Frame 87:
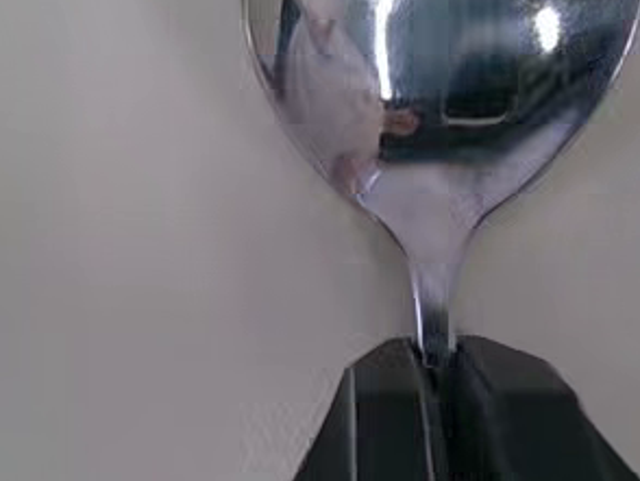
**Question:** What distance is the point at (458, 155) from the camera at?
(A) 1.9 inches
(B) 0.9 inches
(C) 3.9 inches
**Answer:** C

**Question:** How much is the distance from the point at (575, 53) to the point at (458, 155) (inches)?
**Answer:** 0.7 inches.

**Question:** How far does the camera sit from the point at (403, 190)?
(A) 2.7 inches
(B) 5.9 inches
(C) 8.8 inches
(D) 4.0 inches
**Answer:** D

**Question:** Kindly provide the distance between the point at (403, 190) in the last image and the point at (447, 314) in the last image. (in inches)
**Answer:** 0.6 inches.

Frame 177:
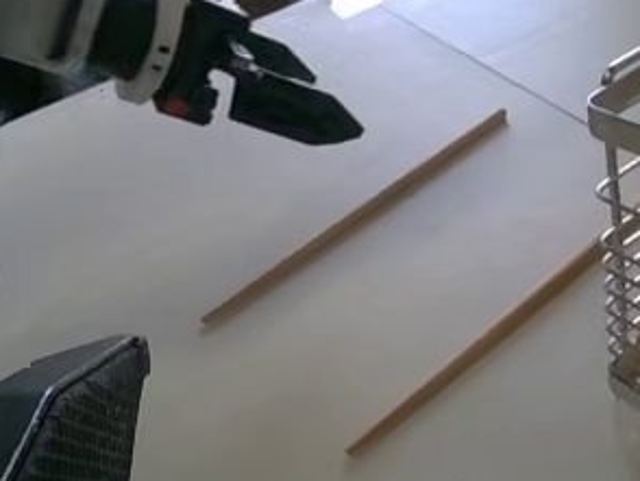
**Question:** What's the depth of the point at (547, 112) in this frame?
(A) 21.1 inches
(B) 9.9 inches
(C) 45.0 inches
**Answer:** A

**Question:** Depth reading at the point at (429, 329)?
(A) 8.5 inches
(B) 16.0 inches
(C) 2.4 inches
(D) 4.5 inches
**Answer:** B

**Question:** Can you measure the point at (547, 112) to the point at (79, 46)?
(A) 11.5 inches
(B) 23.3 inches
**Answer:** A

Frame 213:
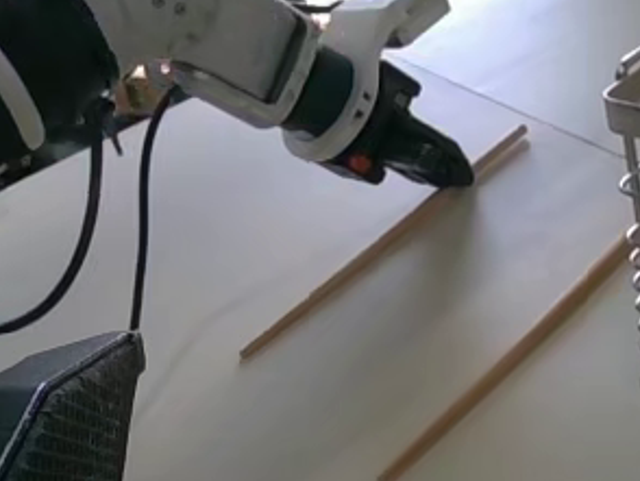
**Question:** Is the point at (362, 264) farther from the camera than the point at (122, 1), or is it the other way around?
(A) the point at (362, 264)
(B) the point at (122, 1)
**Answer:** A

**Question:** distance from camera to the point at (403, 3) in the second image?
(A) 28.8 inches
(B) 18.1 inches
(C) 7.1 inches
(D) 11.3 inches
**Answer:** A

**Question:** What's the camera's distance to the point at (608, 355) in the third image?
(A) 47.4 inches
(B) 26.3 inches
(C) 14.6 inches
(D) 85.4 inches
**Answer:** C

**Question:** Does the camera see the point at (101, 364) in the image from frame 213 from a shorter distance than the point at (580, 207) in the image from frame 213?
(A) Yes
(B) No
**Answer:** A

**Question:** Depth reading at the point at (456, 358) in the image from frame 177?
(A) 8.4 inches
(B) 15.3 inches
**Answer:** B

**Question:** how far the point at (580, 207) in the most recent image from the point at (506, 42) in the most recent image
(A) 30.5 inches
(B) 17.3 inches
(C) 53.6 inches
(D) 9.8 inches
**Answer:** D

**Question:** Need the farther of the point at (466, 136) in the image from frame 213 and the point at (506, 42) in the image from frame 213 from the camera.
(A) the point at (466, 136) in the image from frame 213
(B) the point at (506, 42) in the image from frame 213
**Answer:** B

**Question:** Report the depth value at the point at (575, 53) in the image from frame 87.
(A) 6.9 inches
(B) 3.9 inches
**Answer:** B

